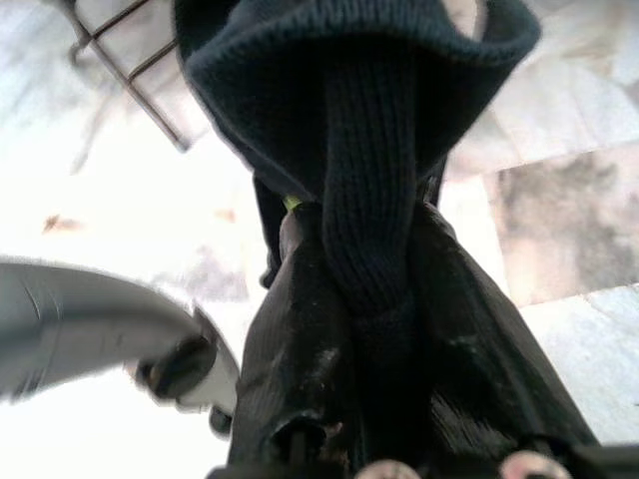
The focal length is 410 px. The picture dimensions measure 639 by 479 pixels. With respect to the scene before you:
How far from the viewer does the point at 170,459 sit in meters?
0.67

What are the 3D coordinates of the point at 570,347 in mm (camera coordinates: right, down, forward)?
(416, 187, 659)

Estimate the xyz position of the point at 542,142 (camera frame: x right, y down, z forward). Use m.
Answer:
(0.470, -0.196, 0.839)

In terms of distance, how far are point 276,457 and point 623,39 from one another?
1.21 m

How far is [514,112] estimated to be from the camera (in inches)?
34.68

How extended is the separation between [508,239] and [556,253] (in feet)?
0.28

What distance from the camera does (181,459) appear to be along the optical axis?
0.66 m

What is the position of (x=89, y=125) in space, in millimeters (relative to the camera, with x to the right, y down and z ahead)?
(-615, -294, 1063)

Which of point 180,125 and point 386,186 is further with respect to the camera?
point 180,125

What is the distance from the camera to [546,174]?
0.81 m

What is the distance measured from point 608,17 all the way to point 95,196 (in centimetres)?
129.8

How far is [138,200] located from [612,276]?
0.98 meters

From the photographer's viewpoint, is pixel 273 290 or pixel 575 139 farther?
pixel 575 139

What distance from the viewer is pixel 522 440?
6.4cm

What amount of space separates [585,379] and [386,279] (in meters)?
0.74

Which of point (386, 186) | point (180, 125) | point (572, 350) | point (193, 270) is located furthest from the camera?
point (180, 125)

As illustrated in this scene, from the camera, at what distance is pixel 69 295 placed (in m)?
0.25

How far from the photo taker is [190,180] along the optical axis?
929 millimetres

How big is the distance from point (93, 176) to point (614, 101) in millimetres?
1207

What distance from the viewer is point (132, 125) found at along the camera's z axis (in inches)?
40.85

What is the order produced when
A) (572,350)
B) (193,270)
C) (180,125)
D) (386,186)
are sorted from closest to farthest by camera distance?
(386,186) → (572,350) → (193,270) → (180,125)

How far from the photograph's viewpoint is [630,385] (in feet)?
2.05
